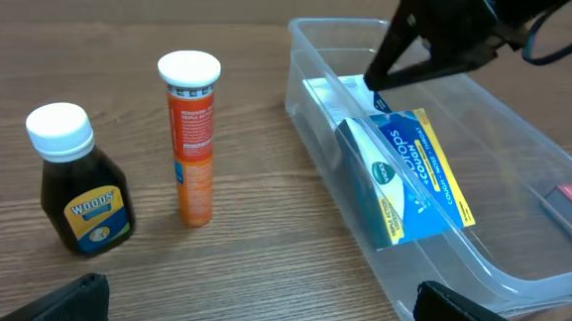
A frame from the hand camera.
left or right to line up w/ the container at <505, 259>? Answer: Right.
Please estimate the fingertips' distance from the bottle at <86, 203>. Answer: 6in.
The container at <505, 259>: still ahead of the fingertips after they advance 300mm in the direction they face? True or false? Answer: False.
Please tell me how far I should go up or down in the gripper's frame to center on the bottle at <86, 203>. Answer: Down: 1in.
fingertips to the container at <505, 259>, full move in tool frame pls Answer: Right: 8in, down: 4in, forward: 6in.
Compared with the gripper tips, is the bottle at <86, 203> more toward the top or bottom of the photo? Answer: Top.
